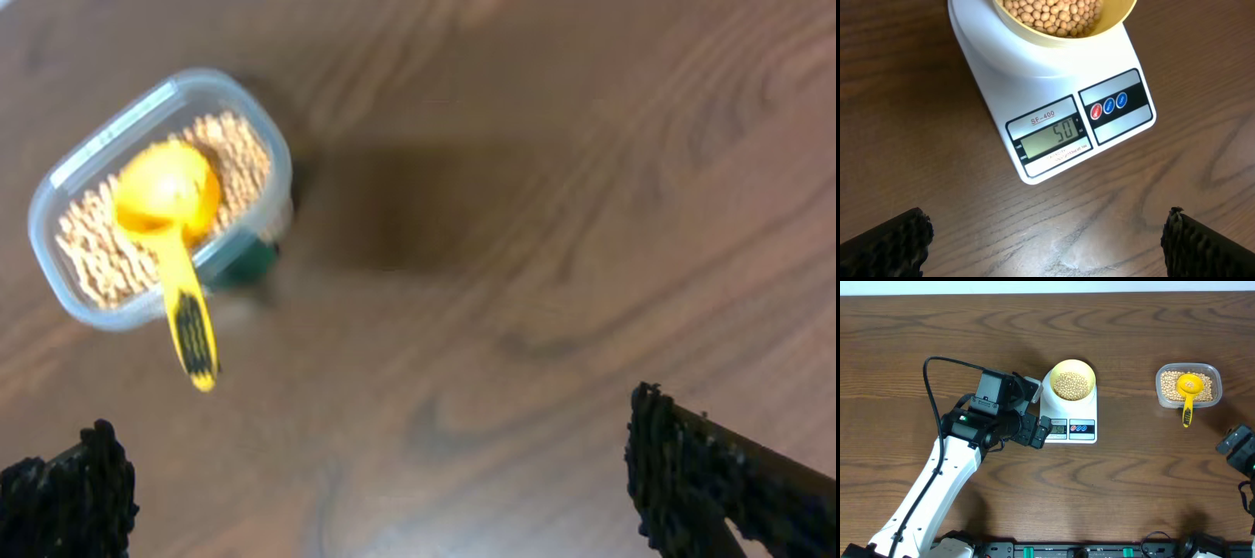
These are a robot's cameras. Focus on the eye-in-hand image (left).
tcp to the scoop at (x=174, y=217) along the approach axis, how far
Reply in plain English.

Along where the gripper points, the separation between its tips and the scoop at (x=174, y=217) is 226 millimetres.

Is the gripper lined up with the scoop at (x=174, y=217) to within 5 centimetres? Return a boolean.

False

